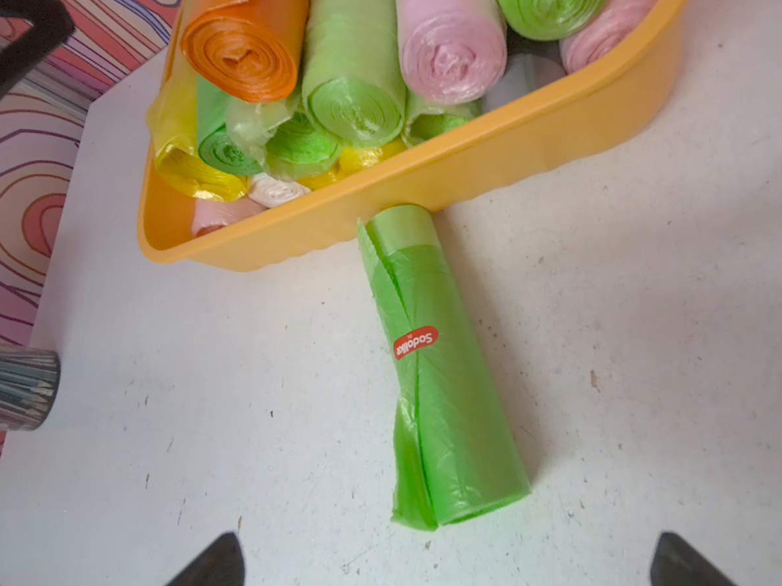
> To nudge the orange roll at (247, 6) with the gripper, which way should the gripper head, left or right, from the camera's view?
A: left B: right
A
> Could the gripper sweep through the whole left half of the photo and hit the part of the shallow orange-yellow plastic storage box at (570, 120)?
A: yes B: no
B
